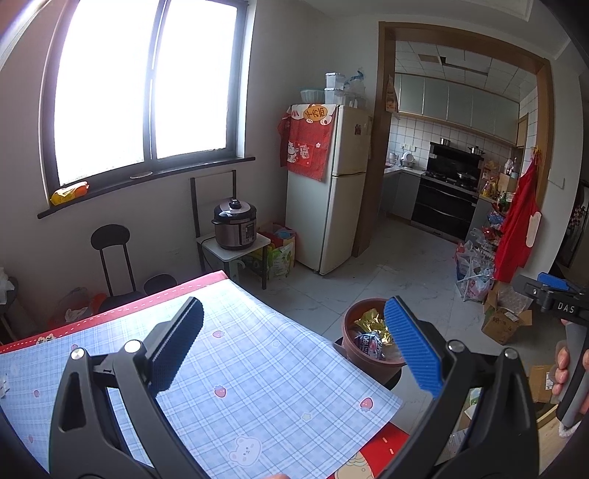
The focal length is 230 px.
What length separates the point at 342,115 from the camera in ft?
4.38

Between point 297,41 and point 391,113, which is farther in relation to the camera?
point 391,113

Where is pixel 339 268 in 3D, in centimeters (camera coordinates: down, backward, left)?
(29.8, -205.7, -40.9)

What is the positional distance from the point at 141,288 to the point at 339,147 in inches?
66.40

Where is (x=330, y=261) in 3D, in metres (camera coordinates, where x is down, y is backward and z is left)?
(0.215, -1.906, -0.298)

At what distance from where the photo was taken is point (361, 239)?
2.18 meters

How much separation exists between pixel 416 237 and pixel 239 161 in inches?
96.60

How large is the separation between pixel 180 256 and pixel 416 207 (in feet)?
10.06

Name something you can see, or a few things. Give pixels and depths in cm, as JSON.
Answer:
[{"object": "blue checked tablecloth", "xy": [236, 372], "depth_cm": 41.2}, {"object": "bin", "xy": [363, 363], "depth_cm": 50.6}]

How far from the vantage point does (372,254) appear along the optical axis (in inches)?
92.31

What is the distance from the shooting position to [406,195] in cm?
304.3

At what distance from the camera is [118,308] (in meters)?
0.50

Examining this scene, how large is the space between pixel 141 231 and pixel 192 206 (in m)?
0.40

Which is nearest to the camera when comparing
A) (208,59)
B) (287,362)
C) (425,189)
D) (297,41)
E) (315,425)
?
(315,425)

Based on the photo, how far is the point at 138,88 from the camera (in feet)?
3.02

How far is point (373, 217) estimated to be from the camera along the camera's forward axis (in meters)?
2.23

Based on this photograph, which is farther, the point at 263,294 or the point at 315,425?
the point at 263,294

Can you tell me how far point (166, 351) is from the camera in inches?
2.74
